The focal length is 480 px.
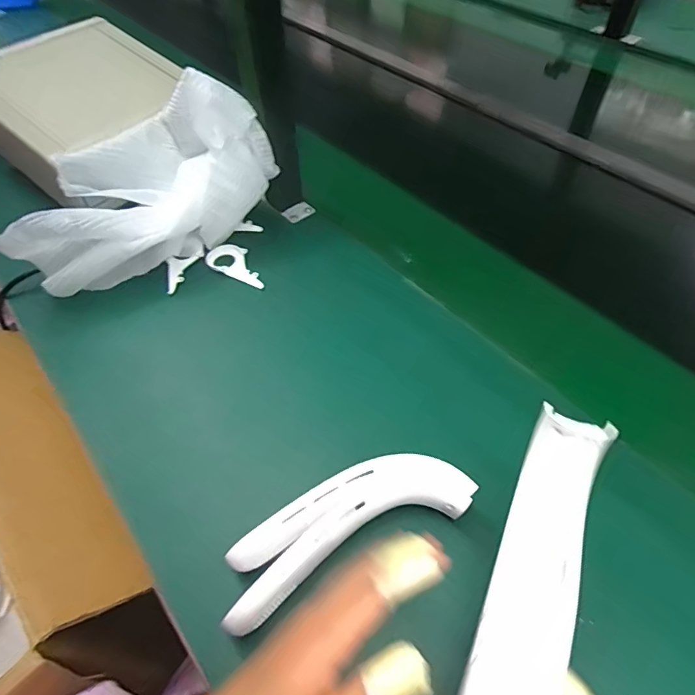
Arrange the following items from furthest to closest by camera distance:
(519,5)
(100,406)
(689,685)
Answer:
(519,5), (100,406), (689,685)

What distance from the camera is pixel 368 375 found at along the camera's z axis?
0.641 meters

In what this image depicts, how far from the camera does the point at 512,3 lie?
1.603 meters

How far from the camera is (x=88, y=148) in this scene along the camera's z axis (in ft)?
1.915

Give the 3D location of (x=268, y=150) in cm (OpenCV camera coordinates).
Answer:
(-9.8, -24.6, 58.2)

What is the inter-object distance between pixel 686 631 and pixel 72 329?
636 millimetres

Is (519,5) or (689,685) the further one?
(519,5)

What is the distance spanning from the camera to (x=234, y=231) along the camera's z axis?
0.630 metres

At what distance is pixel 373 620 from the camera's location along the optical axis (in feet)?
0.858

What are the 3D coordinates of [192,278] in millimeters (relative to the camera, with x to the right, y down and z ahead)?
(-197, -90, 607)

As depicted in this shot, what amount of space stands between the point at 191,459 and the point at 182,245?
0.266m

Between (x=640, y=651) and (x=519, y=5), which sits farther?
(x=519, y=5)

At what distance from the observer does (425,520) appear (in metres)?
0.416

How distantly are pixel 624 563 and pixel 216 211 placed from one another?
549mm

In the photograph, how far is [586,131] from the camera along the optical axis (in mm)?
1136

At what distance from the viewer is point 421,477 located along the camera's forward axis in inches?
15.58

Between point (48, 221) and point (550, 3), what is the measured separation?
5.863ft

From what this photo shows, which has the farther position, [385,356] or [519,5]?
[519,5]

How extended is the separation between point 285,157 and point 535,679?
574 millimetres

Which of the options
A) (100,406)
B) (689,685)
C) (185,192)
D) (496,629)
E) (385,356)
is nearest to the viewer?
(496,629)

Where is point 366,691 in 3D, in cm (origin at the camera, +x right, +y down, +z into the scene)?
(1.0, 17.0, 24.8)

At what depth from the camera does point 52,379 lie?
53.8cm

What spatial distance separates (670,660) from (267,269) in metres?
0.525
